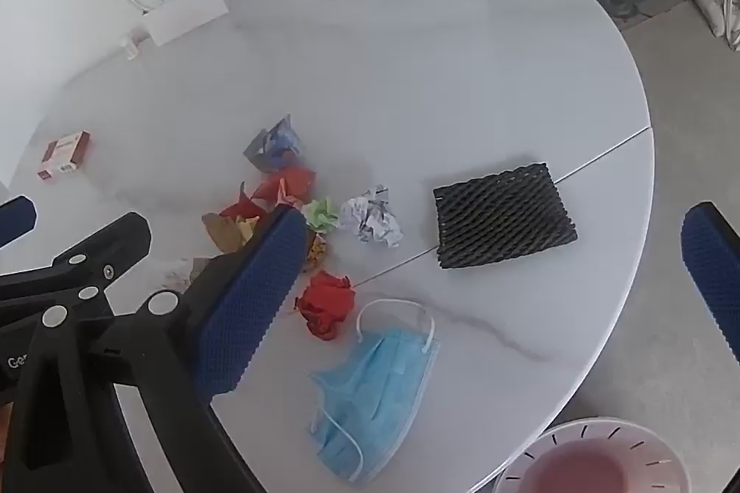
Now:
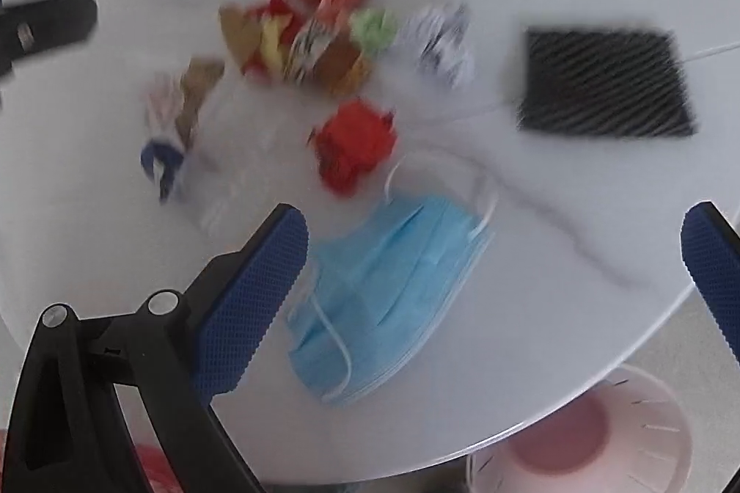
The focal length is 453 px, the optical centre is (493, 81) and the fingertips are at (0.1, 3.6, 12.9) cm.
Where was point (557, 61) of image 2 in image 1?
[461, 210]
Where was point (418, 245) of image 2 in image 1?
[386, 363]
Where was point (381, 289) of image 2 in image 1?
[367, 396]
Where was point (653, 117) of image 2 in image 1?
[540, 234]
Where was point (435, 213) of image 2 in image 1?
[394, 339]
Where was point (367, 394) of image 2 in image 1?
[379, 471]
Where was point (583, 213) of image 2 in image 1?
[500, 317]
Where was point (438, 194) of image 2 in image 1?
[394, 326]
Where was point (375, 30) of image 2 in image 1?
[323, 216]
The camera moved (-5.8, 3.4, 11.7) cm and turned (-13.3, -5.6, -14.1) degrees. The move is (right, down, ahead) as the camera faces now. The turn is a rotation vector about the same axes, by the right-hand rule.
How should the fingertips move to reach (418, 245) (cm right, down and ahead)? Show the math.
In image 1: (386, 363)
Lens distortion: too large to triangulate
Depth ≈ 25.5 cm
Right of the camera ≈ -4.5 cm
Down from the camera ≈ 9.8 cm
Offset = (right, down, depth) − fingertips = (-4.5, 9.8, 25.5) − (0.1, 3.6, 12.9) = (-4.6, 6.2, 12.6) cm
Between the fingers? no
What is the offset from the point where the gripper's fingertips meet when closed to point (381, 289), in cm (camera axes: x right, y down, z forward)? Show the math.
In image 1: (367, 396)
Lens distortion: too large to triangulate
Depth ≈ 22.8 cm
Right of the camera ≈ -6.3 cm
Down from the camera ≈ 11.6 cm
Offset = (right, down, depth) − fingertips = (-6.3, 11.6, 22.8) − (0.1, 3.6, 12.9) = (-6.4, 8.0, 9.9) cm
Between the fingers? no
